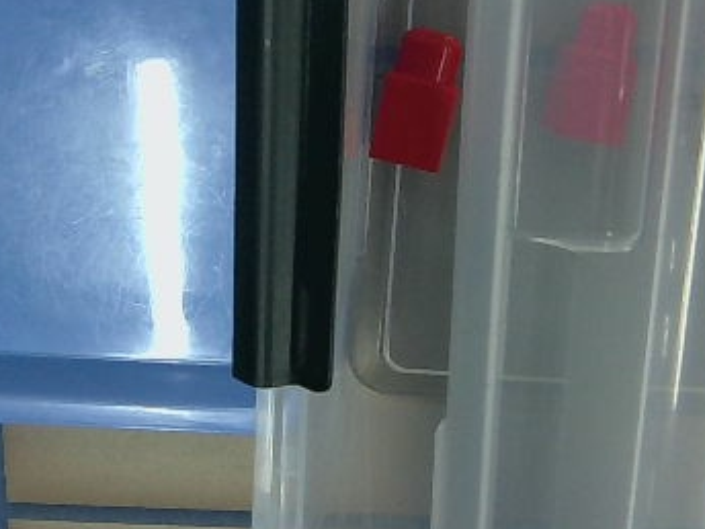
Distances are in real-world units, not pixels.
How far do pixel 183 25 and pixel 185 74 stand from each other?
0.021 meters

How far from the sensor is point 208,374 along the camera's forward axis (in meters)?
0.442

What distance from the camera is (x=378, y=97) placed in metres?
0.385

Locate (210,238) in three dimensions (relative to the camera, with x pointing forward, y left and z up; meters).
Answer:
(0.429, 0.065, 0.012)

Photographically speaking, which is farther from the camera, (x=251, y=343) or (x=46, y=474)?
(x=46, y=474)

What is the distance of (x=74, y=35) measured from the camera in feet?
1.333

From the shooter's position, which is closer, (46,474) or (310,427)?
(310,427)

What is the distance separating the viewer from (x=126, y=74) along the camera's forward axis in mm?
411

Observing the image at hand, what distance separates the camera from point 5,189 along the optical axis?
1.391ft

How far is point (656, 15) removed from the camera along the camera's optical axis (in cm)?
40.2

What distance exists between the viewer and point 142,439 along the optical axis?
45.9 centimetres

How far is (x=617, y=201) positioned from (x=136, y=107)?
0.711 feet

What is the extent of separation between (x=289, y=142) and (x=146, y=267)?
209 mm

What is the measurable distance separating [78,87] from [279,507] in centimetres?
22.0

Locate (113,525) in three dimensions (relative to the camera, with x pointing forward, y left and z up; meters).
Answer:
(0.473, 0.118, -0.129)

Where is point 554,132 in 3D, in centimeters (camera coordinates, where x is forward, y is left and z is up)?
(41.6, -8.8, 5.8)

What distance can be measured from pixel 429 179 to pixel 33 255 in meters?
0.184

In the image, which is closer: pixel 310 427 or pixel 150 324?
pixel 310 427

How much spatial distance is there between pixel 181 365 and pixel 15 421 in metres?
0.078

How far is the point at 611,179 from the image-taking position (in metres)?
0.421

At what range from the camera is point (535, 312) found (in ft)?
1.435
